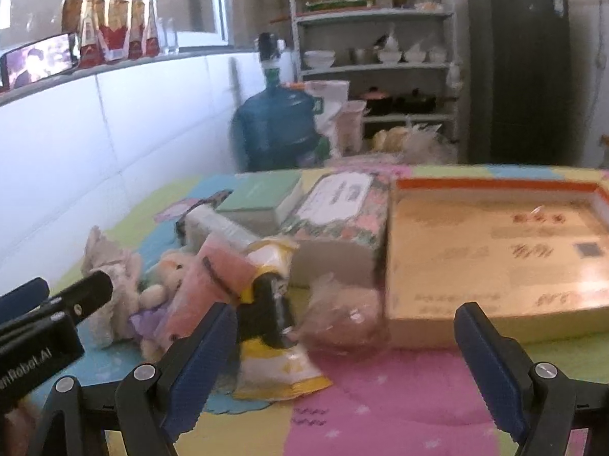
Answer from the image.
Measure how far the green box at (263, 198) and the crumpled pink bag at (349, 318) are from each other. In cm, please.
15 centimetres
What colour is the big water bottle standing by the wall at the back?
The big water bottle is blue.
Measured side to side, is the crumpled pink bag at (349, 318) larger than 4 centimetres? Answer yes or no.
Yes
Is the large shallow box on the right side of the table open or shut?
It is open.
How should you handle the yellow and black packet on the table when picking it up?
I should grip it gently around the middle so that I don't crush or tear the packet.
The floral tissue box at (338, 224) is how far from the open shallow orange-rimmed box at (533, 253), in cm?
19 centimetres
